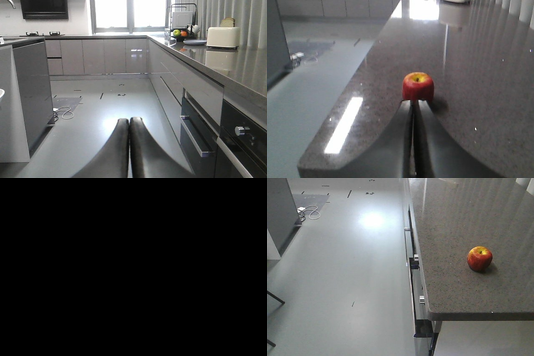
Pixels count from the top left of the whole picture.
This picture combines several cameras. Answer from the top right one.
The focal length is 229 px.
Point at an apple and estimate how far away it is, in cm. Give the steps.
Position in the image: (418, 87)
Edge pixels: (402, 86), (434, 86)
Span in the image = 434 − 402 = 32 px
Physical span ≈ 6.4 cm
Depth = focal length × physical span / span in the image = 229 × 6.4 / 32 = 45.8 cm
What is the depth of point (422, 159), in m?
0.083
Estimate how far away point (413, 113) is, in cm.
11.4
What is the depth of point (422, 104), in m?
0.122
